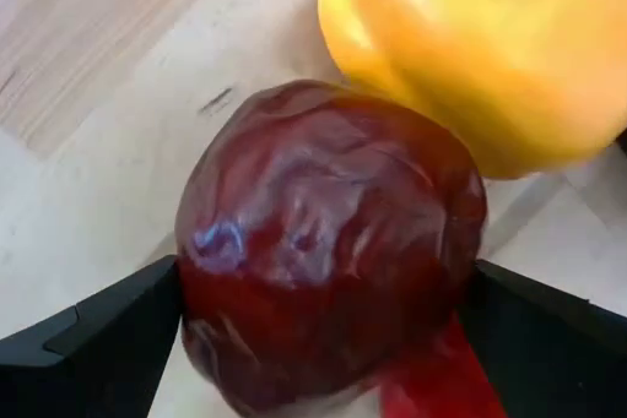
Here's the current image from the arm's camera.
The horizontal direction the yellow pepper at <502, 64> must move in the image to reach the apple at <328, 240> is left.
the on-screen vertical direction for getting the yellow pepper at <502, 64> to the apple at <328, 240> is down
